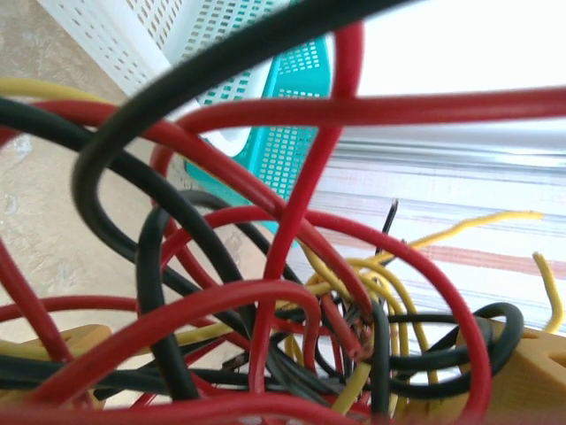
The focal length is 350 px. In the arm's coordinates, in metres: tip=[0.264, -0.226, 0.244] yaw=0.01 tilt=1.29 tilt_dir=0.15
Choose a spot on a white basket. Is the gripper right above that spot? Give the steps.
White basket: pixel (136, 39)
Spot straight below the gripper: left of the picture
Error right in the picture ≈ 0.106 m
Error up in the picture ≈ 0.093 m
Picture right, in the arm's axes = (cos(yaw), sin(yaw)) = (cos(0.01), sin(0.01)) = (1.000, 0.010)
Picture up, in the arm's axes = (-sin(yaw), cos(yaw)) = (-0.010, 1.000)
Move = error right * picture right + error up * picture up = 0.106 * (1.000, 0.010) + 0.093 * (-0.010, 1.000) = (0.105, 0.094) m
Target = tip + move = (0.264, -0.226) + (0.105, 0.094) = (0.369, -0.132) m
Length of the move = sqrt(0.105^2 + 0.094^2) = 0.141 m
Lined up (within 0.02 m)? 0.141 >= 0.02, so no
